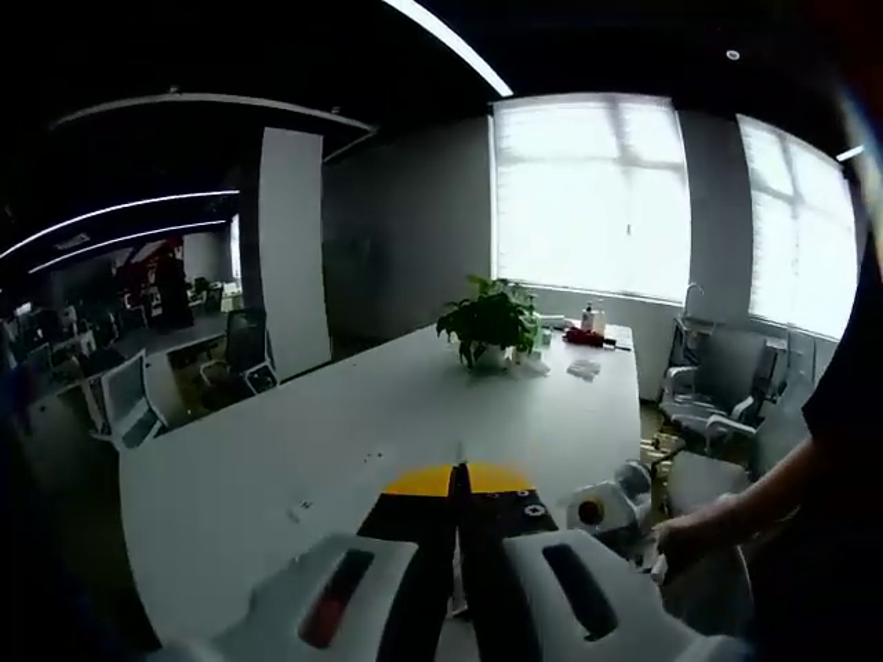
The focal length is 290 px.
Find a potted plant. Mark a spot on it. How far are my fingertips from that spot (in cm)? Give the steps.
Where the fingertips would meet: at (441, 443), depth ≈ 12.4 cm
Potted plant: at (494, 320), depth ≈ 103.4 cm
Ahead = object depth − fingertip depth = 103.4 − 12.4 = 91.0 cm
Right of the fingertips ≈ 17.2 cm
Down from the fingertips ≈ -8.9 cm
Straight-line distance = √(ahead² + right² + down²) = √(91.0² + 17.2² + (-8.9)²) = 93.0 cm
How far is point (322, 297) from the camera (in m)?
2.944
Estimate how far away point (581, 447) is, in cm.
64.6
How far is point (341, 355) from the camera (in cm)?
341.0
